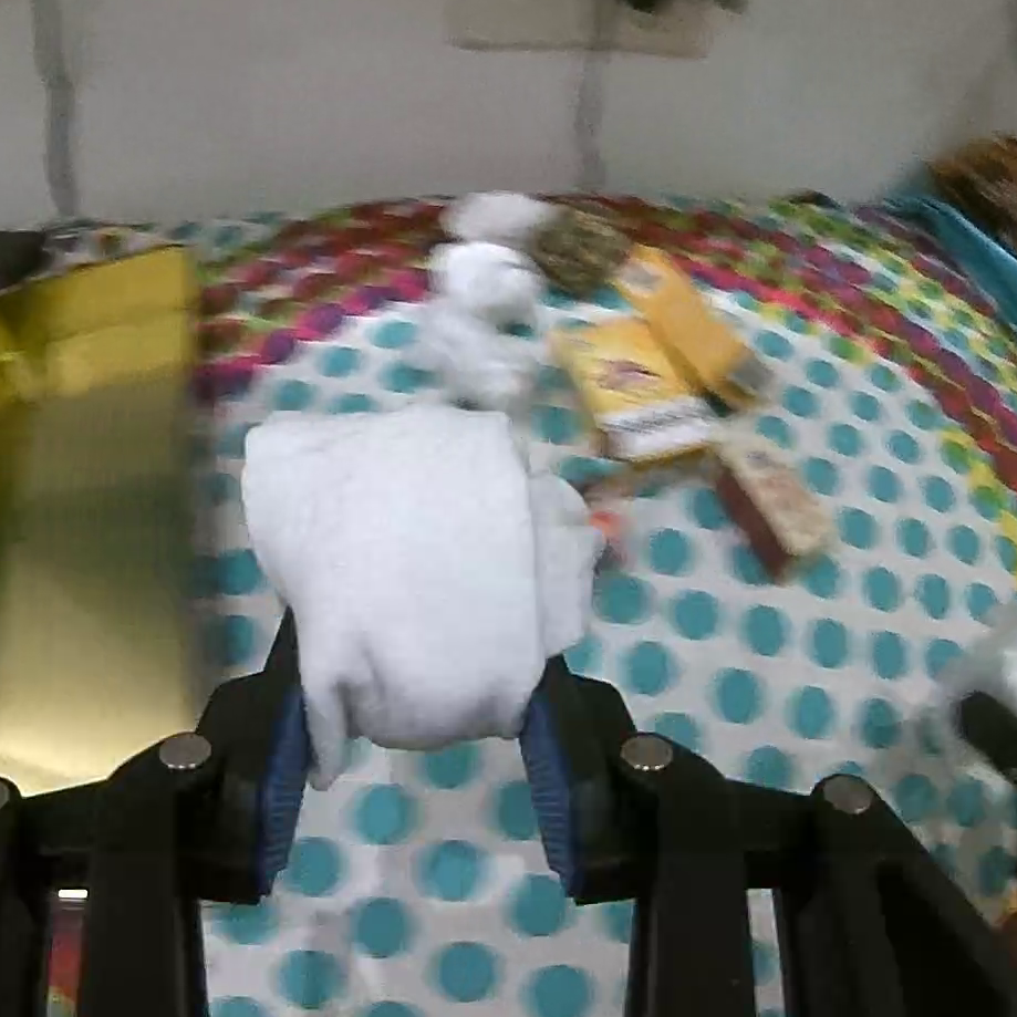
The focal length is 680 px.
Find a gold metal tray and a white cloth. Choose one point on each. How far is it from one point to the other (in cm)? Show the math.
Gold metal tray: pixel (34, 656), depth ≈ 26.4 cm
White cloth: pixel (434, 572), depth ≈ 10.2 cm
Gap in the image plane ≈ 19.3 cm
Depth gap = 26.4 − 10.2 = 16.2 cm
Distance = √(gap in the image plane² + depth gap²) = √(19.3² + 16.2²) = 25.2 cm
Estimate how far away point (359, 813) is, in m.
0.226
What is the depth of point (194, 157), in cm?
44.8
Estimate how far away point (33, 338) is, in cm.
38.7
